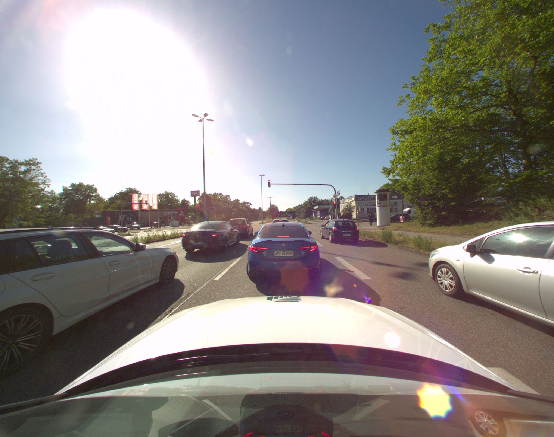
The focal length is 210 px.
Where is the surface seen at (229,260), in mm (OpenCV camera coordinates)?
(-1887, 1552, 7560)

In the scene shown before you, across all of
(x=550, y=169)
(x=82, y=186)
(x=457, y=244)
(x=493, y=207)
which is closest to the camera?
(x=457, y=244)

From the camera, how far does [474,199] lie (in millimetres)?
13992

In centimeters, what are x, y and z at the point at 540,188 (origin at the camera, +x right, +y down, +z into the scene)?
(1160, -126, 926)

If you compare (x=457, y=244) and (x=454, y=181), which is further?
(x=454, y=181)

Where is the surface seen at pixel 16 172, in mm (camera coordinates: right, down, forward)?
(-25420, -4243, 19905)

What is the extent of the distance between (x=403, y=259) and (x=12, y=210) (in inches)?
1311

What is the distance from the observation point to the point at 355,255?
8.30 metres

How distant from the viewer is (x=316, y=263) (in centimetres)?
470

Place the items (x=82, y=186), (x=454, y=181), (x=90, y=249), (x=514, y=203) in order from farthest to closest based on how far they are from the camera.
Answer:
1. (x=82, y=186)
2. (x=454, y=181)
3. (x=514, y=203)
4. (x=90, y=249)

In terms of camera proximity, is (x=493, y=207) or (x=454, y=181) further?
(x=454, y=181)

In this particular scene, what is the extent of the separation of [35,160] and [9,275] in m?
30.5

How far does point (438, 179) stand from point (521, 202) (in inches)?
166

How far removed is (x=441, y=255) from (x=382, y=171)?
944 inches

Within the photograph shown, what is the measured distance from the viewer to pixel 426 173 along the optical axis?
16619mm

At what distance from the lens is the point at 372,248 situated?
10188mm

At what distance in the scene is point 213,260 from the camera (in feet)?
25.4

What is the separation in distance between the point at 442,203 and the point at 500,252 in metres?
13.1

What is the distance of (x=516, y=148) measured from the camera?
10211 mm

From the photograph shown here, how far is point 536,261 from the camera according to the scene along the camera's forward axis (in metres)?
2.60

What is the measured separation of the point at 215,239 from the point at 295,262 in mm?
5203

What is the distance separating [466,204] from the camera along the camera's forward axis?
42.9ft

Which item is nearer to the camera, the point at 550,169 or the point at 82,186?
the point at 550,169
